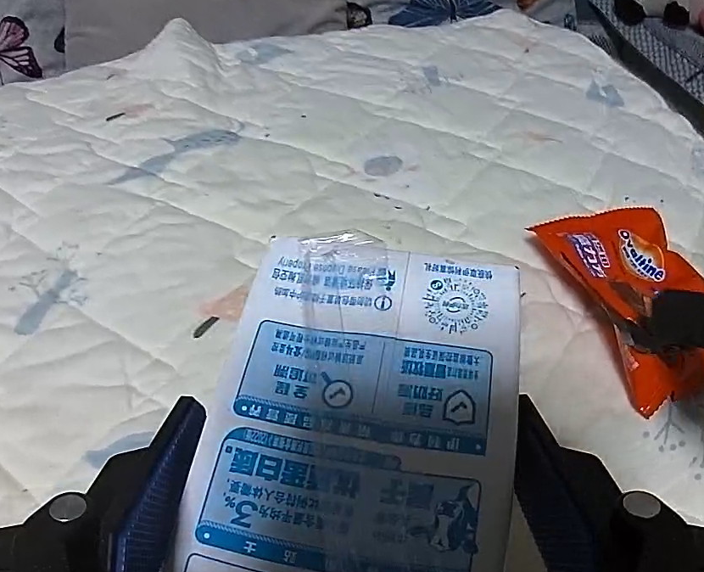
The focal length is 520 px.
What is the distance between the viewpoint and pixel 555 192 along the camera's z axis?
0.28 meters

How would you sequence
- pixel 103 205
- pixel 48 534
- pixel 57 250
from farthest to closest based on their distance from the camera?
pixel 103 205, pixel 57 250, pixel 48 534

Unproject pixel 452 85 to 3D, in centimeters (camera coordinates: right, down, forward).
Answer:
(7.7, -15.3, 37.5)

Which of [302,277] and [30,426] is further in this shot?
[30,426]

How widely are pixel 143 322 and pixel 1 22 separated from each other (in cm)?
97.7

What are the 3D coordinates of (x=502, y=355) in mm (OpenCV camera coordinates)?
(32, 15, 109)

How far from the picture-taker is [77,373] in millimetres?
201

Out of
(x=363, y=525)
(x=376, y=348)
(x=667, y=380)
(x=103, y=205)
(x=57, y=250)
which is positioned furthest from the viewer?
(x=103, y=205)

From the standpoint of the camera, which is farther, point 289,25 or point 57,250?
point 289,25

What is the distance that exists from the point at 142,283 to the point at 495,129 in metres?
0.24

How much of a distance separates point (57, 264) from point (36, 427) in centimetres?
9.6

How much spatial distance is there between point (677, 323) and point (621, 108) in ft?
0.91

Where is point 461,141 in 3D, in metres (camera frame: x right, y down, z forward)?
(0.070, -0.092, 0.319)

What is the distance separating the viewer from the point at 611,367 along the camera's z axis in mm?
204

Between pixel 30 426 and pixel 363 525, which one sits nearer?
pixel 363 525

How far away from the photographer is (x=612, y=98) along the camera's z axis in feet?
1.24

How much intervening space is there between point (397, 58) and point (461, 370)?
14.34 inches

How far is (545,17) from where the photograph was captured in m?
1.01

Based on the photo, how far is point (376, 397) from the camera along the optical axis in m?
0.10

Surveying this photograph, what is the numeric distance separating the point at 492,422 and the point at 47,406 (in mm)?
181

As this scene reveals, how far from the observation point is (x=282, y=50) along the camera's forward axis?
0.41m

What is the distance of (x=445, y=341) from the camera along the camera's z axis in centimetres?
11.1

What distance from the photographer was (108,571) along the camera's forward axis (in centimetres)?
6.4
